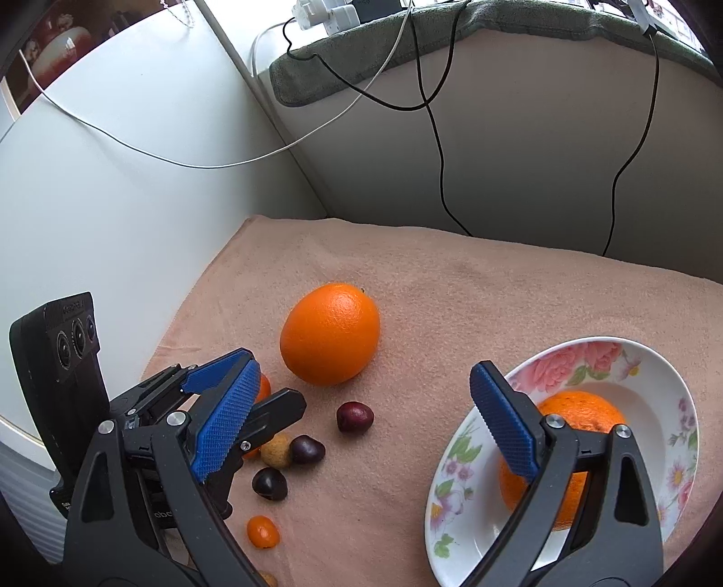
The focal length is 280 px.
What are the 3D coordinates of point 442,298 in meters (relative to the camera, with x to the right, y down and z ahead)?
(0.061, 0.011, 0.209)

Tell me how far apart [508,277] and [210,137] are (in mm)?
407

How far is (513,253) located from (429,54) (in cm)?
22.2

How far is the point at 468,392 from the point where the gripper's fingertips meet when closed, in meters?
0.081

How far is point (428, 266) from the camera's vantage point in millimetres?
229

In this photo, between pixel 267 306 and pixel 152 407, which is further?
pixel 267 306

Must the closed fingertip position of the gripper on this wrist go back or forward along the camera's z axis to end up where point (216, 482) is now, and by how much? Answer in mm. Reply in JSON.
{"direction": "back", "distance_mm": 57}

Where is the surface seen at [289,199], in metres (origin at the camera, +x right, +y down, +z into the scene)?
(-0.132, -0.154, 0.470)

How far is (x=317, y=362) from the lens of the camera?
6.74 inches

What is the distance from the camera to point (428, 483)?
0.450 ft

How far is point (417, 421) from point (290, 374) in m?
0.114

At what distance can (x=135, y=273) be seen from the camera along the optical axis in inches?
10.39

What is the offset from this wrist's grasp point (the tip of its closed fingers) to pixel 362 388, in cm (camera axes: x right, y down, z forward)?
(-0.2, 3.9, 6.4)

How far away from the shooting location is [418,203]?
0.401 m

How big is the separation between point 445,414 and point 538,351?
75 millimetres

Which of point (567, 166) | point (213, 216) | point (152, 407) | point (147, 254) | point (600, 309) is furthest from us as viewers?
point (213, 216)

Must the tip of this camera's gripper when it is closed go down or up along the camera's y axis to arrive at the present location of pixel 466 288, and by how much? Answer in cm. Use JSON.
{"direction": "up", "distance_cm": 3.4}

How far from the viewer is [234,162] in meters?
0.359

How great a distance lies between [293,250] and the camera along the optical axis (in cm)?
31.1

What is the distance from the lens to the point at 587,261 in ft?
0.569

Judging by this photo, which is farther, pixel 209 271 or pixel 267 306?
pixel 209 271

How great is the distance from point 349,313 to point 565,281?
166 millimetres

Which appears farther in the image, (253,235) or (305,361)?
(253,235)

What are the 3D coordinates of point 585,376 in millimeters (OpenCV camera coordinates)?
(130, 53, 117)

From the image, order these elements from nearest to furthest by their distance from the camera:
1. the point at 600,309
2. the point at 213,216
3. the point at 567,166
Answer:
1. the point at 600,309
2. the point at 567,166
3. the point at 213,216

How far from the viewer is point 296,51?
0.267 m

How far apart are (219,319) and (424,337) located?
237 mm
